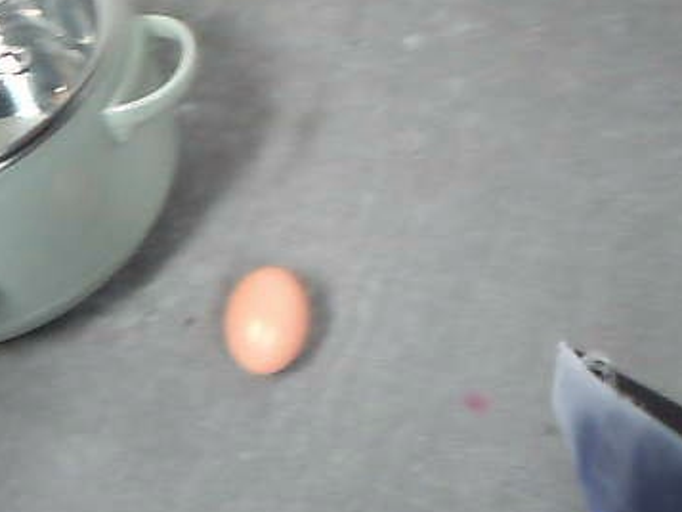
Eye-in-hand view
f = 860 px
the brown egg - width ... 0.044 metres.
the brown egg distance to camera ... 0.430 metres.
